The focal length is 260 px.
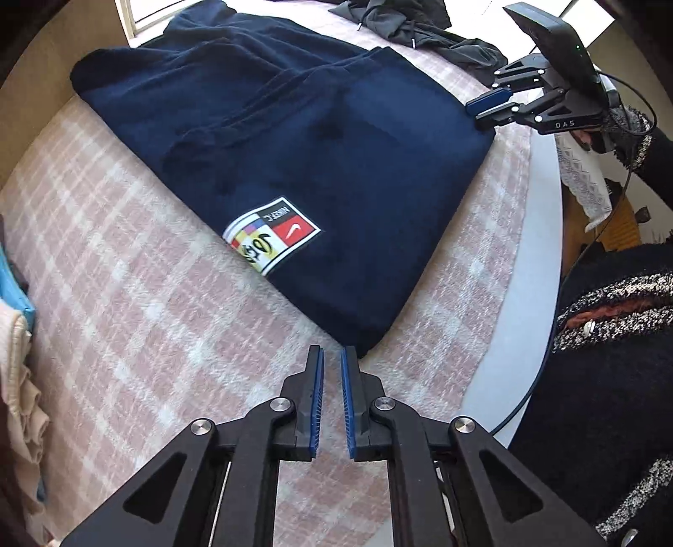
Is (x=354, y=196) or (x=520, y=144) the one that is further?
(x=520, y=144)

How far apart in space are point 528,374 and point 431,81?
0.32 m

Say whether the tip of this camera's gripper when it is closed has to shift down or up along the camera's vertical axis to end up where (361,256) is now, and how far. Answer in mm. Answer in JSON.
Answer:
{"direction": "up", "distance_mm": 50}

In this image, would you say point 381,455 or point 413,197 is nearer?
point 381,455

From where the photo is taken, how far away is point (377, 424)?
0.07m

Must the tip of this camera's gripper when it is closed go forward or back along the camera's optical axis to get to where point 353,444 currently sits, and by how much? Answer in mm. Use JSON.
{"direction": "back", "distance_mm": 66}

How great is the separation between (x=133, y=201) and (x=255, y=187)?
0.10 meters

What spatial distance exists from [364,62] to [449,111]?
0.335ft

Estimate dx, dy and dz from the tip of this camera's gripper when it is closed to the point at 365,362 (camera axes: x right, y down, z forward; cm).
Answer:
(1.9, 1.3, 1.7)

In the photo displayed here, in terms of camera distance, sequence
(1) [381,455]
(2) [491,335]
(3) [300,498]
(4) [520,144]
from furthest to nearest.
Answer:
(4) [520,144] > (2) [491,335] > (3) [300,498] > (1) [381,455]

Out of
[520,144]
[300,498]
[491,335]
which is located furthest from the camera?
[520,144]

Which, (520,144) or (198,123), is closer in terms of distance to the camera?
(198,123)

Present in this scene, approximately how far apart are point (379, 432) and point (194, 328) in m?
0.12

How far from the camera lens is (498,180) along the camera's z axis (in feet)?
0.70

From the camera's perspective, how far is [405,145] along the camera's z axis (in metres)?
0.18

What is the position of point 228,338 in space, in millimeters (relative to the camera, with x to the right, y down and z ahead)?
(-62, 33, 141)

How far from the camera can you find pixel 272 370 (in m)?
0.14

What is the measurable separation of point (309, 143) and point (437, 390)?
0.627ft

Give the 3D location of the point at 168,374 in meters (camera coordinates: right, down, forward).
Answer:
(-0.102, 0.057, 0.130)

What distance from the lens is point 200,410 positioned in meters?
0.13

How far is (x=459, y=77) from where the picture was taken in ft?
0.85

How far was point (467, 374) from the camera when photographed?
15.9 centimetres

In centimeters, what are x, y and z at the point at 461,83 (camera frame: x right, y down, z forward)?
(18.3, -28.4, 25.5)

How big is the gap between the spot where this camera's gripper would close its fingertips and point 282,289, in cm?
4.4

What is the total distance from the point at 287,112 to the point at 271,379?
188 mm

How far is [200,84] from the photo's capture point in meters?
0.16

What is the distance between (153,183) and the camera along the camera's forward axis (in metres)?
0.15
